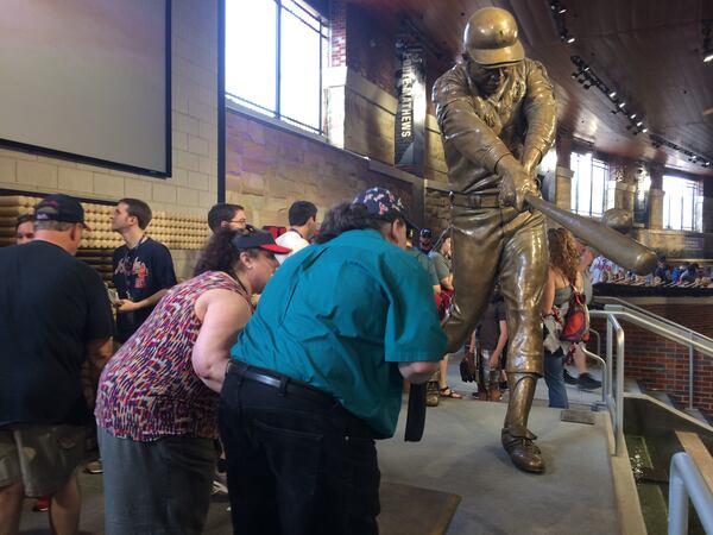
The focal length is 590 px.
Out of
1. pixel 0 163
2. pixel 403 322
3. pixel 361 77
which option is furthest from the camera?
pixel 361 77

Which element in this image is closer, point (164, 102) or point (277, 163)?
point (164, 102)

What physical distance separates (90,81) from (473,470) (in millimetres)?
4469

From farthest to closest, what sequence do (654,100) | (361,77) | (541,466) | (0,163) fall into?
(654,100) → (361,77) → (0,163) → (541,466)

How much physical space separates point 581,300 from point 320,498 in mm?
3760

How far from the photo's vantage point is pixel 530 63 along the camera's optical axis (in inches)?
122

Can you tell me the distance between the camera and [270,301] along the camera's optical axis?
1.78m

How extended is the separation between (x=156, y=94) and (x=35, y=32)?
1.38 meters

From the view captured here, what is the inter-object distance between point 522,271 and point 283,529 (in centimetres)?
184

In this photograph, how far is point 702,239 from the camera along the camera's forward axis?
29.7m

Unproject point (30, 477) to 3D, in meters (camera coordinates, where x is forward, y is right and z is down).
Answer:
(2.20, -1.22, 0.78)

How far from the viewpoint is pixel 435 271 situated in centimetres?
474

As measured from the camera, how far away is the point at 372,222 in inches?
74.0

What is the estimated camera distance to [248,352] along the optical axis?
5.75ft

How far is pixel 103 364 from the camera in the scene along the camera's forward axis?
8.05ft

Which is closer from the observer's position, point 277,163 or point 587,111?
point 277,163

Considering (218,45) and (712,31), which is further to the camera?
(712,31)

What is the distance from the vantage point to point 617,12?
1120cm

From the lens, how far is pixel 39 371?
7.23ft

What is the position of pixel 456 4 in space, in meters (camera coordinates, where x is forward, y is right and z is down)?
(10.98, 1.87, -4.89)

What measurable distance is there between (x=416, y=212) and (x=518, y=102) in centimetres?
1000

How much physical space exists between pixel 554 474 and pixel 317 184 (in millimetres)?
7622

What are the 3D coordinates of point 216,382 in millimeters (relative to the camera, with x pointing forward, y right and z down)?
(1867, -441, 362)
